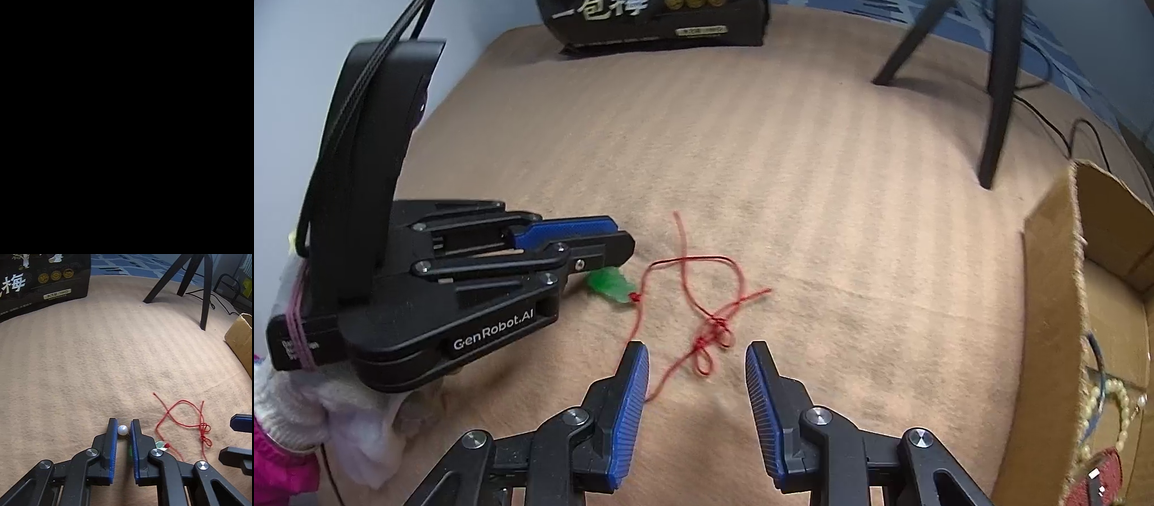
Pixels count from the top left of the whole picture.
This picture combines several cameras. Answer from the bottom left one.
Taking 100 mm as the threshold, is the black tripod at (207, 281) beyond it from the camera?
yes

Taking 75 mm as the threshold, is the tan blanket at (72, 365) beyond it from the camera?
yes

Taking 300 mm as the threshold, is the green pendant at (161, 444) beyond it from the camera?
no

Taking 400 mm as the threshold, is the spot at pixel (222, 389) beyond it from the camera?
no

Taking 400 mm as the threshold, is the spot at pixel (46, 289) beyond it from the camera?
no

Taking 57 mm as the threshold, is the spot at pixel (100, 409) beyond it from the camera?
yes

